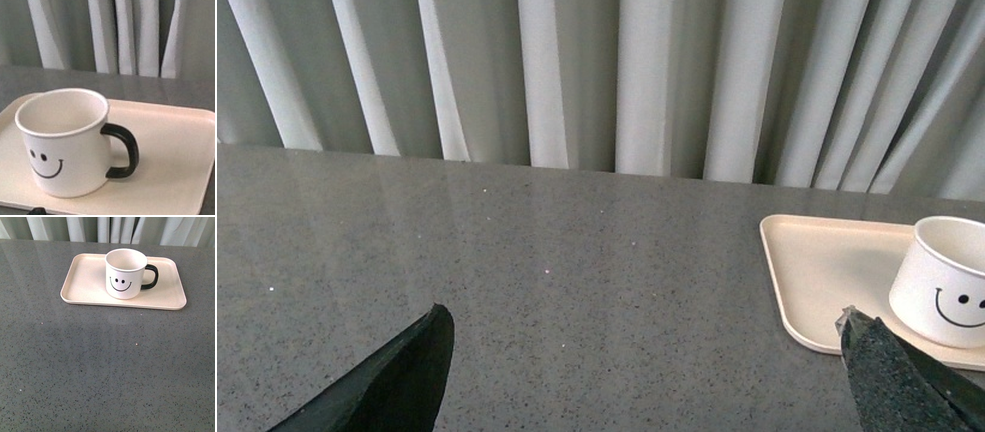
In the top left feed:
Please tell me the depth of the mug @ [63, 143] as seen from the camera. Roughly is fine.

16 in

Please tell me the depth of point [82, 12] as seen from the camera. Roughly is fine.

28 in

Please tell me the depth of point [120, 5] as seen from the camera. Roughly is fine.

26 in

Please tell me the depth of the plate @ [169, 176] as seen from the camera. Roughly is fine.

19 in

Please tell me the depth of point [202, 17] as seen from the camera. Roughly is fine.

25 in

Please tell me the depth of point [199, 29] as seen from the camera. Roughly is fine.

25 in

